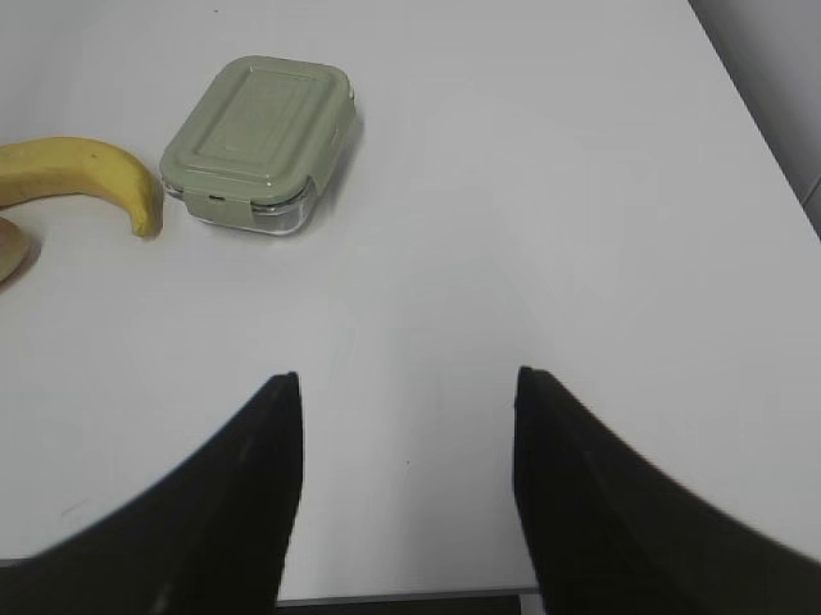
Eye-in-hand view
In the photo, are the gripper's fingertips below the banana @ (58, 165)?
yes

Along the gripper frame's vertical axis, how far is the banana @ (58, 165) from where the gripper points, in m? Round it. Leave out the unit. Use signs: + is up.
-0.03

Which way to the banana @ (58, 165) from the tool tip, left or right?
left

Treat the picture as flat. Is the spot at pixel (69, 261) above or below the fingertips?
above

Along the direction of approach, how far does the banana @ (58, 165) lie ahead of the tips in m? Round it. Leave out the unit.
0.34

